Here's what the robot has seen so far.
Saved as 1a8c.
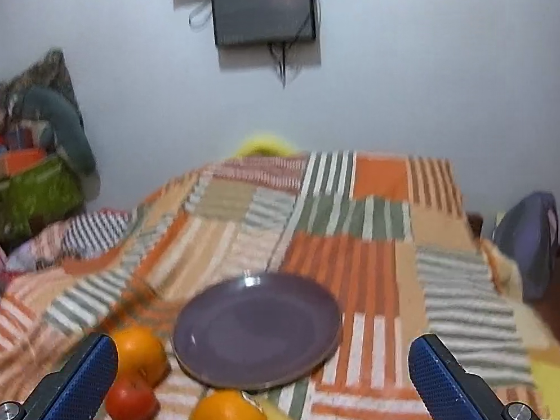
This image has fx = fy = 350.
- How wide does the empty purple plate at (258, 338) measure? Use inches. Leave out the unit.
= 7.6
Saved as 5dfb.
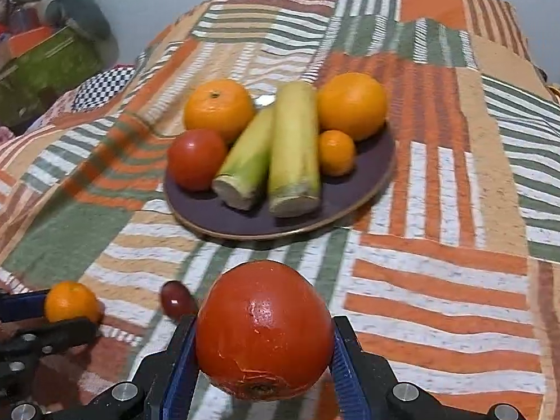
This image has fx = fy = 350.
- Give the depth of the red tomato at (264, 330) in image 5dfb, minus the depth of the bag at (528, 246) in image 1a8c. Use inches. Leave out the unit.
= -39.9
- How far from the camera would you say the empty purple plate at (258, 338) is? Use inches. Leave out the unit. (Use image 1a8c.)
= 15.1
